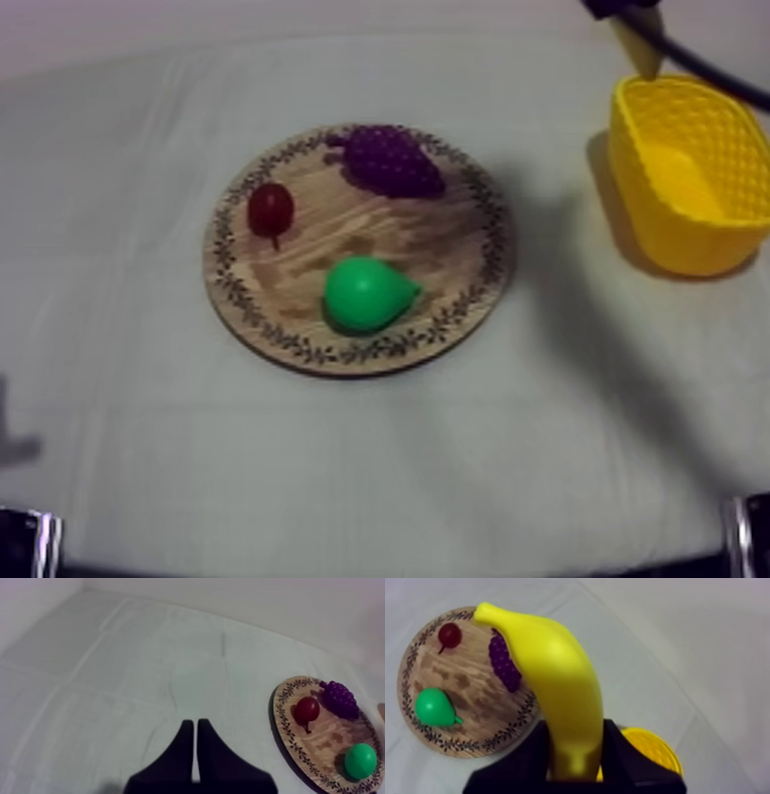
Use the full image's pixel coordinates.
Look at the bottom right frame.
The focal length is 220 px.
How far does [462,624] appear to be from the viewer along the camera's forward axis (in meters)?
0.400

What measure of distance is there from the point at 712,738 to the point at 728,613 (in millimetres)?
370

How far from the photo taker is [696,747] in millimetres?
535

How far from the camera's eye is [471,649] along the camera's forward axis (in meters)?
0.400

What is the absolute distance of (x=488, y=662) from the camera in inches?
15.98

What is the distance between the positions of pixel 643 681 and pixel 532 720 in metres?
0.279

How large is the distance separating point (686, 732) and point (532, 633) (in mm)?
540

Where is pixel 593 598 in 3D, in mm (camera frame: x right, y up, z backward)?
(25, 223, -532)

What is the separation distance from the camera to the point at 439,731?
13.27 inches

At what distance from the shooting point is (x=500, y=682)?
40.4 centimetres

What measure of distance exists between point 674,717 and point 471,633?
51.3 cm

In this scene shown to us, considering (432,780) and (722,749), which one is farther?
(722,749)

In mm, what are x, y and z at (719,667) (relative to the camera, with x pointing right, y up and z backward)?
(325, 46, -460)

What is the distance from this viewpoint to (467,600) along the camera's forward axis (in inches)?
16.45

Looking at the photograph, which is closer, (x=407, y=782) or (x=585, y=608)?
(x=407, y=782)

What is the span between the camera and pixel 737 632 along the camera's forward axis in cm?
38.3

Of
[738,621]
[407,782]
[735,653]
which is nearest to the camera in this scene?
[407,782]
